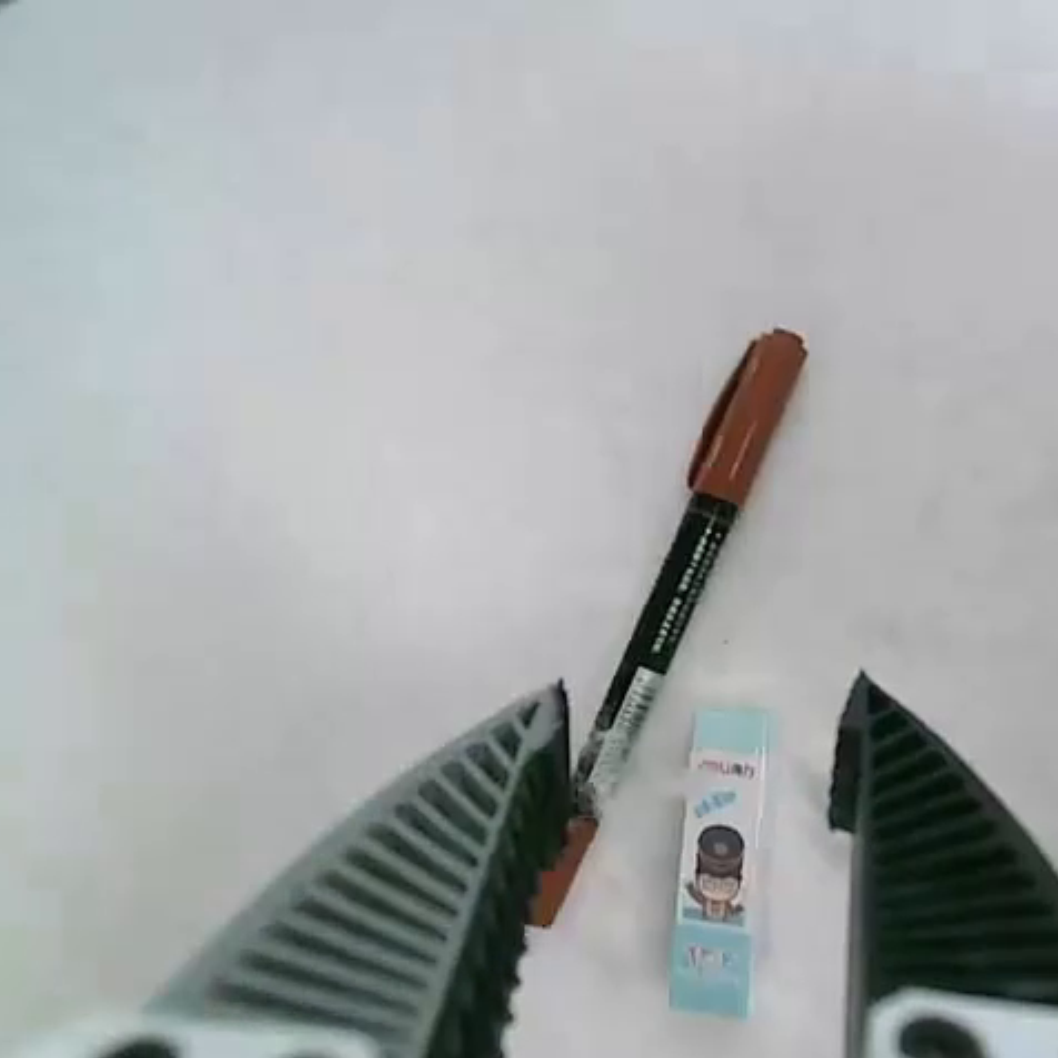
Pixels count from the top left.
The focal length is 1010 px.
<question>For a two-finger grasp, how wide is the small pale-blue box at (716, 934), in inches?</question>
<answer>0.6 in</answer>
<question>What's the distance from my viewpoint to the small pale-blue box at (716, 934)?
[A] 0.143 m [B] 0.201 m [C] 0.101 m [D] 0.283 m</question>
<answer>B</answer>
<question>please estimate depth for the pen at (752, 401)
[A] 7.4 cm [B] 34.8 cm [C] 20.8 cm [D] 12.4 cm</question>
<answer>C</answer>
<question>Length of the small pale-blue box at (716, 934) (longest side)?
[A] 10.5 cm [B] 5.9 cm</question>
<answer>B</answer>
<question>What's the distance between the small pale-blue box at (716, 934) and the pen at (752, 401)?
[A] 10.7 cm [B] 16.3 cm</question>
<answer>A</answer>
